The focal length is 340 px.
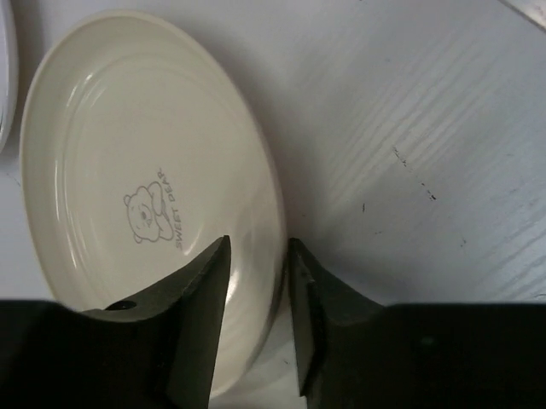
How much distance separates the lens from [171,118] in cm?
16.2

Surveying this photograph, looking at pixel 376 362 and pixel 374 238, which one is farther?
pixel 374 238

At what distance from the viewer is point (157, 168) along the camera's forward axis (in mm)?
174

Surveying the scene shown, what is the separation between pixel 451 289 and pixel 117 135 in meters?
0.18

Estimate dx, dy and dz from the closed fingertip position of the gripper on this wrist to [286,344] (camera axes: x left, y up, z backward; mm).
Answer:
(-13, -48, -10)

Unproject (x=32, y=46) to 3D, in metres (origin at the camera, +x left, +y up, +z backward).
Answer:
(0.170, 0.116, -0.234)

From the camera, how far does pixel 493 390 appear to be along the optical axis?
2.9 centimetres

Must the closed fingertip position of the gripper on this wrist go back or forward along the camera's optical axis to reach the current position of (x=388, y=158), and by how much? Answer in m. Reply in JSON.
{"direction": "back", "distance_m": 0.023}

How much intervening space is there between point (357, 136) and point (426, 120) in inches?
0.98

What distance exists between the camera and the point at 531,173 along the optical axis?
0.10 metres

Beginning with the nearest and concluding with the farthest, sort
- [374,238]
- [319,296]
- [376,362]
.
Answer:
[376,362], [319,296], [374,238]

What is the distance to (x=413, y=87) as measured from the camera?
118 millimetres

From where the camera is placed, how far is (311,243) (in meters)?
0.15

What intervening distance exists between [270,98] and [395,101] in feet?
0.17

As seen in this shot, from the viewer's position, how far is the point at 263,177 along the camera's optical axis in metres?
0.14

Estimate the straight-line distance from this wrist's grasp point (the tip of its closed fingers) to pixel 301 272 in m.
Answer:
0.05

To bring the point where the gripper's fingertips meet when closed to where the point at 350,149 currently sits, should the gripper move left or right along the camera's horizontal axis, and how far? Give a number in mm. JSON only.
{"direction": "right", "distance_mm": 37}

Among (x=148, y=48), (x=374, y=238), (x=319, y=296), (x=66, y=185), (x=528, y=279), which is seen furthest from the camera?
(x=66, y=185)

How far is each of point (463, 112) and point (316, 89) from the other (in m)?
0.06

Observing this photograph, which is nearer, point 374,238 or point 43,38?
point 374,238

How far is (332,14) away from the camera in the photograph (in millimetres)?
128

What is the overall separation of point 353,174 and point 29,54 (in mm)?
252

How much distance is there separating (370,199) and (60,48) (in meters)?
0.17

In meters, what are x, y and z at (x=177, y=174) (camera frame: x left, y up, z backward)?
(0.048, 0.018, -0.168)

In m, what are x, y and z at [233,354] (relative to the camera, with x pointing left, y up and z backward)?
(0.019, -0.070, -0.160)

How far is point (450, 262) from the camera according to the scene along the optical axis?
120 mm

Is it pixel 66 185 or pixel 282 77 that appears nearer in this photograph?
pixel 282 77
